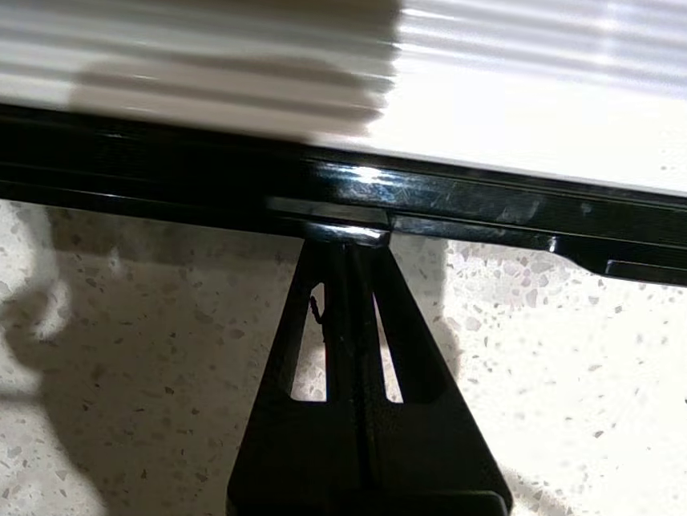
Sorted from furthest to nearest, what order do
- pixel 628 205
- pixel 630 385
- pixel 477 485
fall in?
1. pixel 630 385
2. pixel 628 205
3. pixel 477 485

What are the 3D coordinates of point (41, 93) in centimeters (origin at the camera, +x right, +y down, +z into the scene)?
(-4.8, -2.6, 7.9)

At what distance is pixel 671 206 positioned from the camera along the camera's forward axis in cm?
9.7

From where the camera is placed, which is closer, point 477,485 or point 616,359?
point 477,485

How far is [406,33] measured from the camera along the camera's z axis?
80 mm

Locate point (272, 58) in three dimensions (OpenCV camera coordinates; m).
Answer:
(-0.011, -0.030, 0.079)

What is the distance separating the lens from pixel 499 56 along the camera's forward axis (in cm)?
8.5

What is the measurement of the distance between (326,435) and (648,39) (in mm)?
80

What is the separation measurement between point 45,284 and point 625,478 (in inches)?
8.58

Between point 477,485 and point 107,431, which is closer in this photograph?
point 477,485

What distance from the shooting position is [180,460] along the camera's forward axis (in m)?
0.181

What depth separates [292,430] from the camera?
0.259 ft

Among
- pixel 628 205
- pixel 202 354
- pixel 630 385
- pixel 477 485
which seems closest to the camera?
pixel 477 485

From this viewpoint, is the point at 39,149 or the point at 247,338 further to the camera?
the point at 247,338

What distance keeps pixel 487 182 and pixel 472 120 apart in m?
0.011

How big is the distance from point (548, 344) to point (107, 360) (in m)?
0.148

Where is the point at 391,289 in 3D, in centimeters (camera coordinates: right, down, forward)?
(1.0, 0.7, 10.8)

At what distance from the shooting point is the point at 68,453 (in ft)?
0.576

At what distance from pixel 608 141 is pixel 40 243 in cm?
15.0

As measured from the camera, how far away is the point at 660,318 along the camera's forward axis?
0.183 m

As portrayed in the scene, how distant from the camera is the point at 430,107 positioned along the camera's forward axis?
0.085 metres

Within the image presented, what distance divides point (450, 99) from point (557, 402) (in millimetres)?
141

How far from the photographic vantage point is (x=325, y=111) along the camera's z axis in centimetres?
8.2
